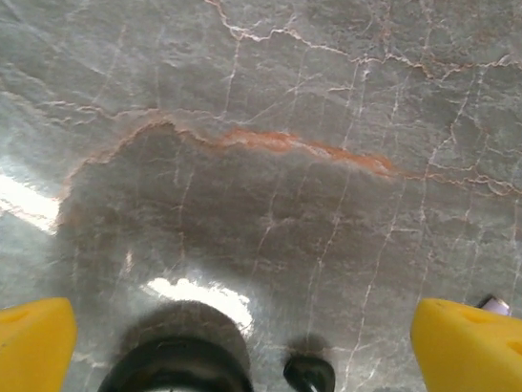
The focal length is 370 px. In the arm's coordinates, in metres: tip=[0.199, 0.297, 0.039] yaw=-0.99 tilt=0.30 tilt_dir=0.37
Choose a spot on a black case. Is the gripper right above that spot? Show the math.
Black case: at (177, 373)
Spot straight below the gripper: (238, 274)
Offset right in the image ≈ -0.018 m
Offset up in the image ≈ -0.023 m
Image right, in the arm's axes = (cos(yaw), sin(yaw)) = (cos(-0.99), sin(-0.99)) = (0.549, -0.836)
Image up, in the arm's axes = (-sin(yaw), cos(yaw)) = (0.836, 0.549)
Move = offset right · image right + offset up · image up = -0.018 · (0.549, -0.836) + (-0.023) · (0.836, 0.549) = (-0.029, 0.002) m
New position = tip + move = (0.199, 0.297) + (-0.029, 0.002) = (0.170, 0.299) m
Distance to move = √((-0.029)² + 0.002²) = 0.029 m
Lined up (within 0.02 m)? 0.029 ≥ 0.02, so no
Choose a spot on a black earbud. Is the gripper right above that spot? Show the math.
Black earbud: at (310, 380)
Spot straight below the gripper: (238, 274)
Offset right in the image ≈ 0.022 m
Offset up in the image ≈ -0.032 m
Image right, in the arm's axes = (cos(yaw), sin(yaw)) = (cos(-0.99), sin(-0.99)) = (0.549, -0.836)
Image up, in the arm's axes = (-sin(yaw), cos(yaw)) = (0.836, 0.549)
Move = offset right · image right + offset up · image up = 0.022 · (0.549, -0.836) + (-0.032) · (0.836, 0.549) = (-0.015, -0.036) m
New position = tip + move = (0.199, 0.297) + (-0.015, -0.036) = (0.184, 0.261) m
Distance to move = √((-0.015)² + (-0.036)²) = 0.039 m
Lined up (within 0.02 m)? 0.039 ≥ 0.02, so no
